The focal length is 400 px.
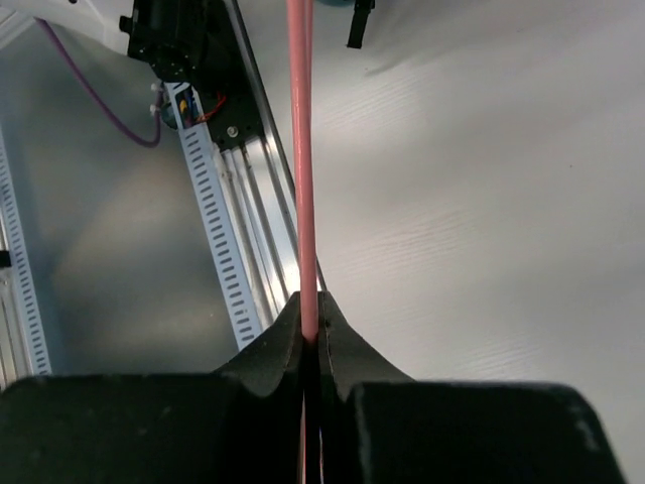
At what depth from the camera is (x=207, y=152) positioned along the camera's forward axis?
0.508m

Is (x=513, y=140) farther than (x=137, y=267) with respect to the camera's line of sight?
No

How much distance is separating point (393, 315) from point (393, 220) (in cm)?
10.1

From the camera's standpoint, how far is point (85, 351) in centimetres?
58.1

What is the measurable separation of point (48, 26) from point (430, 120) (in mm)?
632

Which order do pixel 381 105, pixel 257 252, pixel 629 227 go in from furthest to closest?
1. pixel 257 252
2. pixel 381 105
3. pixel 629 227

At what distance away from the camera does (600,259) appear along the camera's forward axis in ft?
1.164

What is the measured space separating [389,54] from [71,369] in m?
0.622

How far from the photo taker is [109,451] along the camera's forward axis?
0.030 m

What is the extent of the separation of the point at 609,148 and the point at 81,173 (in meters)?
0.673

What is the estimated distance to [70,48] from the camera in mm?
612

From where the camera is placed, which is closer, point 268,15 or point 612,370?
point 612,370

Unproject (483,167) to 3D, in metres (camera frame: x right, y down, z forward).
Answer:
(0.161, -0.077, 0.392)

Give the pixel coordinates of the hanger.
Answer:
(300, 150)

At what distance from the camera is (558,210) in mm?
368

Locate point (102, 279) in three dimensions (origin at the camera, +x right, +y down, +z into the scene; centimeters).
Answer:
(-32.2, 5.0, 57.4)

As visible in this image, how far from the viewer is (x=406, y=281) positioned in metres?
0.417

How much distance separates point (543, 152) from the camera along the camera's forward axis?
1.225ft
